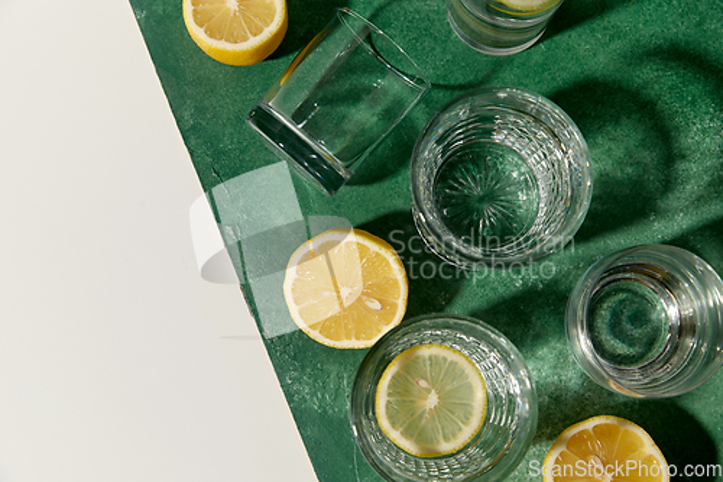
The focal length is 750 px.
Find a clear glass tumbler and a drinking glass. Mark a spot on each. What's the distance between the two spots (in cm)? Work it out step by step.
Clear glass tumbler: pixel (499, 413), depth ≈ 36.5 cm
Drinking glass: pixel (339, 100), depth ≈ 36.2 cm
Difference across the image ≈ 17.0 cm
Depth difference = 36.5 - 36.2 = 0.3 cm
Distance = √(difference across the image² + depth difference²) = √(17.0² + 0.3²) = 17.0 cm
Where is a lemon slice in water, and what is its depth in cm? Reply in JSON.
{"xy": [431, 400], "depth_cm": 36.7}
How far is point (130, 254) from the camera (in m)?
0.419
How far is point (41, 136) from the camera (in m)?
0.428
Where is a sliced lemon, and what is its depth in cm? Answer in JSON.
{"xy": [346, 288], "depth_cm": 36.8}
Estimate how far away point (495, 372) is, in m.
0.367
